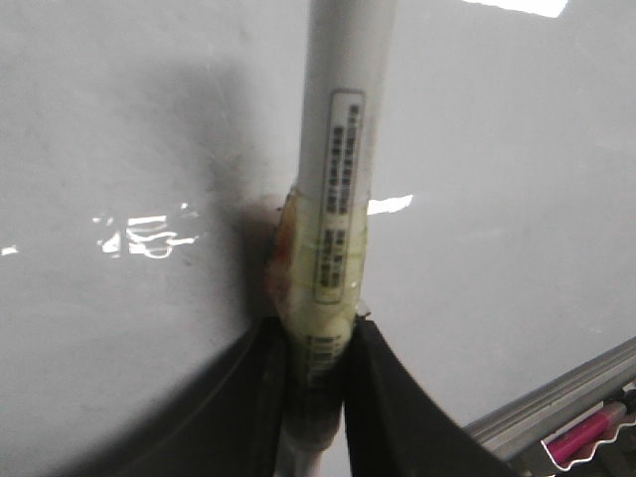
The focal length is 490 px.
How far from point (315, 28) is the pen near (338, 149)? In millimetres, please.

19

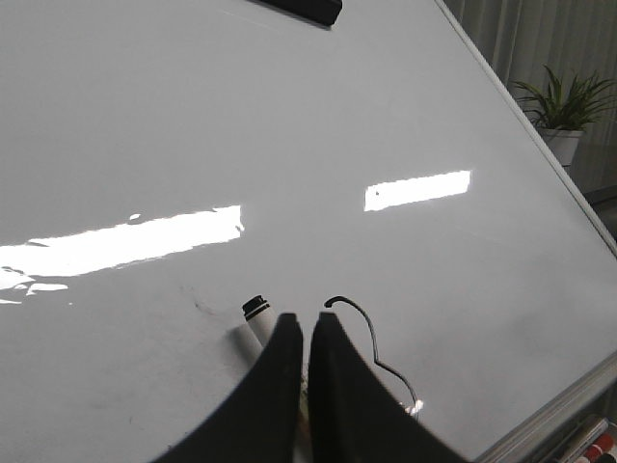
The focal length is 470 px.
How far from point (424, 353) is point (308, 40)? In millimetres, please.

329

